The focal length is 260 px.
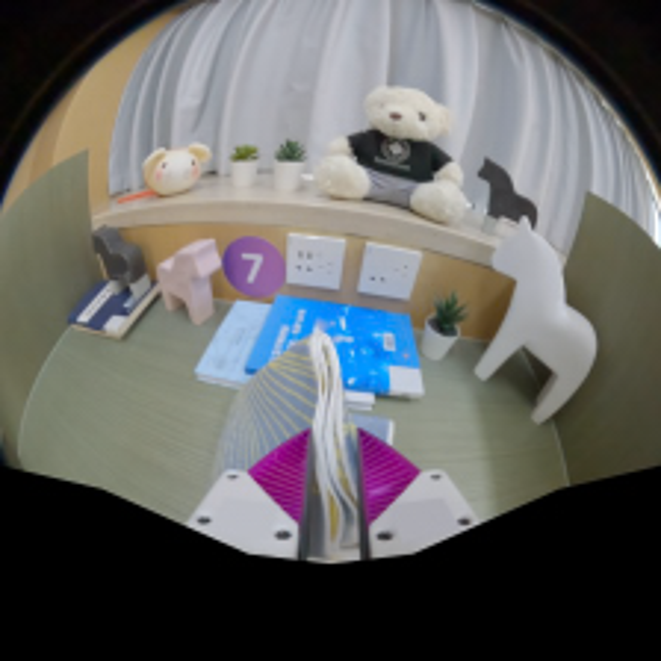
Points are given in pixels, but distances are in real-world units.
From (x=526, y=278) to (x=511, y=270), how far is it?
27mm

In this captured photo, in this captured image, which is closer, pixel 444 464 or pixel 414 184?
pixel 444 464

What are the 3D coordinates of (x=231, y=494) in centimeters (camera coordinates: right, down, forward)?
(-3.9, 6.4, 8.0)

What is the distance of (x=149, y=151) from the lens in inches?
23.94

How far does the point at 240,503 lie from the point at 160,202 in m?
0.522

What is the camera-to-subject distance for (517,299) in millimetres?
297

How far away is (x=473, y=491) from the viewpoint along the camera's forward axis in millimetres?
235

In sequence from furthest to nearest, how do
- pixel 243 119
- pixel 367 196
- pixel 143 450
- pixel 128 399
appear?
pixel 243 119 → pixel 367 196 → pixel 128 399 → pixel 143 450

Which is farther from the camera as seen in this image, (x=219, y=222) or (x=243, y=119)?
(x=243, y=119)

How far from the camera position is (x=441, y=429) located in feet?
1.014

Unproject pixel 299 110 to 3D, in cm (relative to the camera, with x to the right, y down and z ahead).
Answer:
(-10.0, -69.6, 58.7)

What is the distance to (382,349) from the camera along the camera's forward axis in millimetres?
377

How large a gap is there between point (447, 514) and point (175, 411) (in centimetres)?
33.1

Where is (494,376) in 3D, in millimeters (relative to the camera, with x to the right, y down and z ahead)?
(293, 84, 391)

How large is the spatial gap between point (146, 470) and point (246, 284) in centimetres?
34.8

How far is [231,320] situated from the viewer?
1.341ft

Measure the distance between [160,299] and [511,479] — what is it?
2.304 ft

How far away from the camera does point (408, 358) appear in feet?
1.205

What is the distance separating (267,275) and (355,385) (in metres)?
0.239

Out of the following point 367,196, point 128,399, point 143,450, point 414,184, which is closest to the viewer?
point 143,450

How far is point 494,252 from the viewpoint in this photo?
1.042 feet

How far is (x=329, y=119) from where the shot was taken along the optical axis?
0.541 meters
